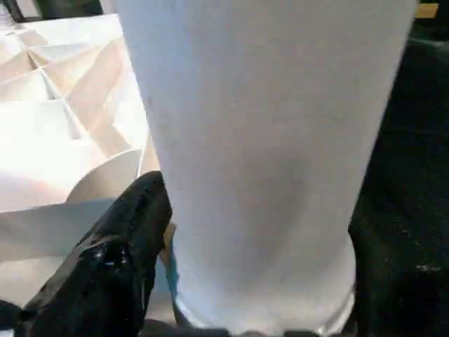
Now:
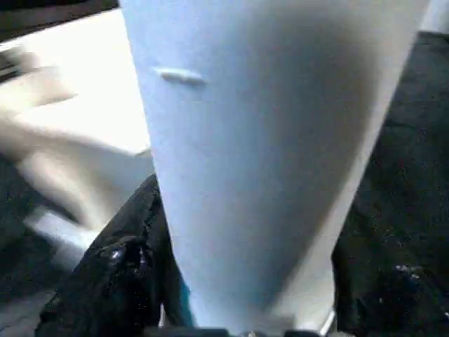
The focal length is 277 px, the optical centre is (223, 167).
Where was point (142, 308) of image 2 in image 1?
on the gripper
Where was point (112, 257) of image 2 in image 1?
on the gripper
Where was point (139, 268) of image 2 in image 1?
on the gripper
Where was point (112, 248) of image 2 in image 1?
on the gripper
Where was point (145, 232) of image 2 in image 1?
on the gripper
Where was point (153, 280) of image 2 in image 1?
on the gripper
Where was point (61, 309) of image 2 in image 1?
on the gripper
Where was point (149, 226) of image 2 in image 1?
on the gripper
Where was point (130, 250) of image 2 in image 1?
on the gripper
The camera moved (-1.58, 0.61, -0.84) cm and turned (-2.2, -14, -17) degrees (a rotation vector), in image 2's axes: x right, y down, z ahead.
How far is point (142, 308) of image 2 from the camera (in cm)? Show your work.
Same point in image 1: it moves with the camera, so can't triangulate
Depth ~ 7.1 cm
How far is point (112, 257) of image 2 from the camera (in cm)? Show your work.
Same point in image 1: it moves with the camera, so can't triangulate
Depth ~ 6.5 cm
